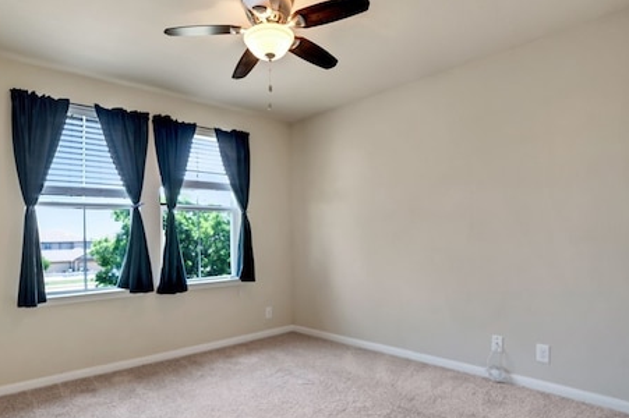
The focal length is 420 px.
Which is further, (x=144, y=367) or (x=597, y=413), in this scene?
(x=144, y=367)

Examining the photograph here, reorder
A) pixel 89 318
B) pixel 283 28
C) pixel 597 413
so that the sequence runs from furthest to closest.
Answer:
pixel 89 318 → pixel 597 413 → pixel 283 28

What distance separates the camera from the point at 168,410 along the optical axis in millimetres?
2580

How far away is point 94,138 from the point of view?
3.44 meters

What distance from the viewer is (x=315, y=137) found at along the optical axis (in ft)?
15.4

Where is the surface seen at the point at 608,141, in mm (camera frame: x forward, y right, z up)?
(2811, 1844, 414)

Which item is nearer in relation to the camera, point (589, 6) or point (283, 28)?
point (283, 28)

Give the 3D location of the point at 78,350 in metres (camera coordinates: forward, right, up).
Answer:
(3.18, -1.92, -1.15)

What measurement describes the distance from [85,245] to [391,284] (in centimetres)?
272

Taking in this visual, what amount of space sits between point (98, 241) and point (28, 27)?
1.64 metres

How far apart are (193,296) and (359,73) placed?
253 centimetres

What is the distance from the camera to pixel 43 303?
297cm

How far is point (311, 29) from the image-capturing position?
9.37ft

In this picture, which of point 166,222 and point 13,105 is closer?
point 13,105

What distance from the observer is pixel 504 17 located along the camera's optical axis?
9.21ft

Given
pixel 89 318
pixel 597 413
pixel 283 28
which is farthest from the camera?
pixel 89 318

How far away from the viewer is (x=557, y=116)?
9.94ft

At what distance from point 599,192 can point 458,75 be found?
1.37 metres

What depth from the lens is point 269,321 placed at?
4.61 metres

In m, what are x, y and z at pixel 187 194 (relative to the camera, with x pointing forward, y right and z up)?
(4.06, -1.26, 0.14)

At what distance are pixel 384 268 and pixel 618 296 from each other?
177 cm

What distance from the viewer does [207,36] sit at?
113 inches

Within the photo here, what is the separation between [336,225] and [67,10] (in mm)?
2925
